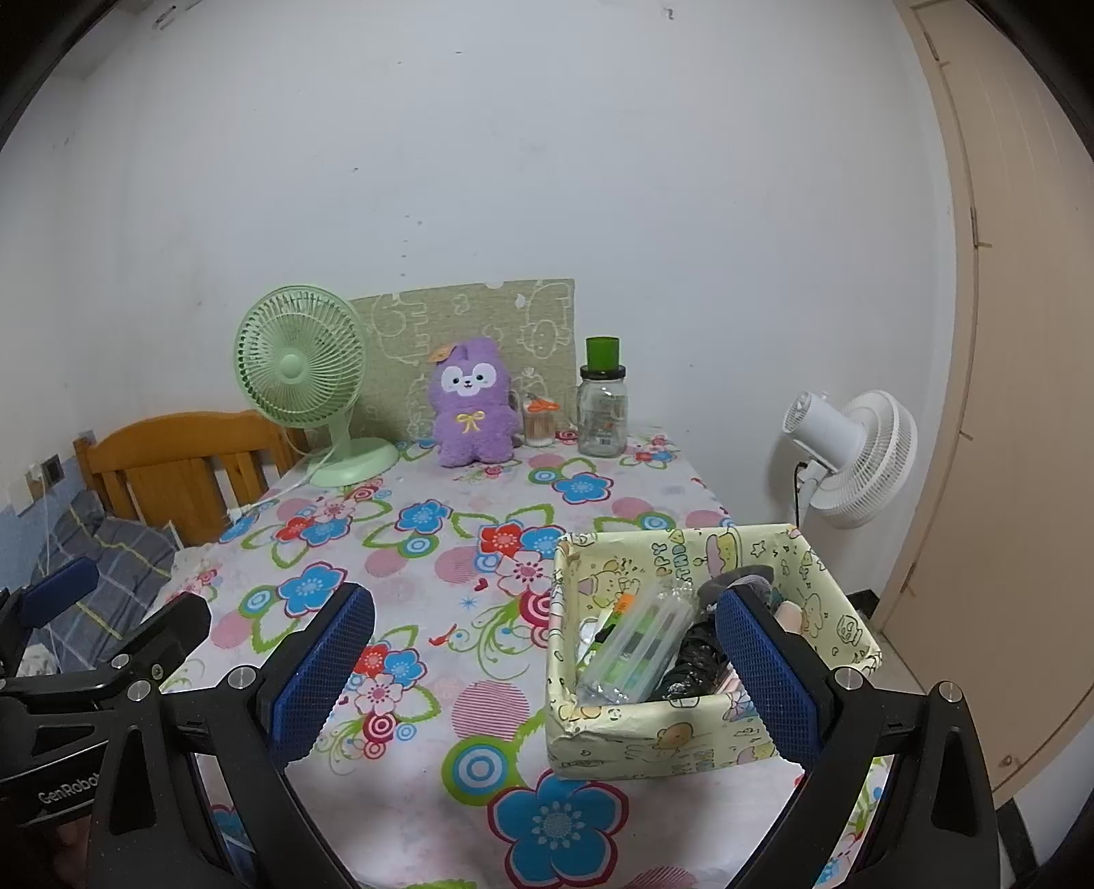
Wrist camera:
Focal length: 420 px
Give the position of the purple plush in the camera frame (x right, y down, z forward), in millimetres.
-105, -70, 656
